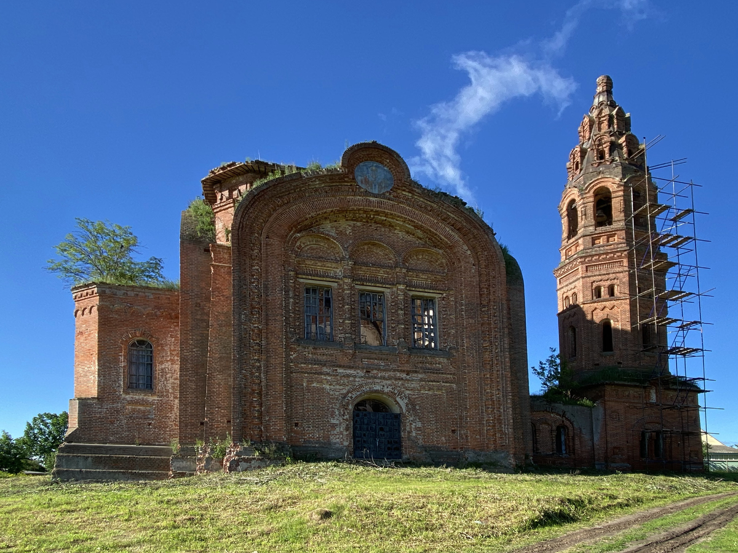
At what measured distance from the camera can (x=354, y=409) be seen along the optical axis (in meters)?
24.2

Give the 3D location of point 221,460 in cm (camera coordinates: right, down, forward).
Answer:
(-352, 441, 2164)

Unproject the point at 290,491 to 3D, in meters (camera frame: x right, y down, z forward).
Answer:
(-1.52, 4.16, 17.52)

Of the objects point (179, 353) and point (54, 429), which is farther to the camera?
point (54, 429)

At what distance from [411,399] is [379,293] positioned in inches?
122

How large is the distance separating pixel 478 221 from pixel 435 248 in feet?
4.96

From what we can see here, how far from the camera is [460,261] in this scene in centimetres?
2622

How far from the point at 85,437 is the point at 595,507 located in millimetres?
11839

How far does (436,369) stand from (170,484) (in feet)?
28.7

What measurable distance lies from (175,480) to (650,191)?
20.2 meters

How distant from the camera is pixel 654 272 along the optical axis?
31.0 meters

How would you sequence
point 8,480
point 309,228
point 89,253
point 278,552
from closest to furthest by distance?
point 278,552, point 8,480, point 309,228, point 89,253

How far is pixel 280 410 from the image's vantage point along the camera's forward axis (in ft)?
74.6

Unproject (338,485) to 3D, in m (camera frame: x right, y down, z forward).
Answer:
(-0.61, 4.22, 18.22)

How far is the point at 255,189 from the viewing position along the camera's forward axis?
2358cm

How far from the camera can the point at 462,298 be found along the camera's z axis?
84.9 feet

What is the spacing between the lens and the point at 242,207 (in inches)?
920

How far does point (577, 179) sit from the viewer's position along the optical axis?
33.1 m

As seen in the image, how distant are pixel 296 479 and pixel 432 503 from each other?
3.94m

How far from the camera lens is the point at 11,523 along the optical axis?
14.6m

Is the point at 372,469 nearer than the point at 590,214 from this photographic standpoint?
Yes

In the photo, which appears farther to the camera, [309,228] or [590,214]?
[590,214]

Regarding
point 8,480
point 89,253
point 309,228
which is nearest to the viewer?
point 8,480
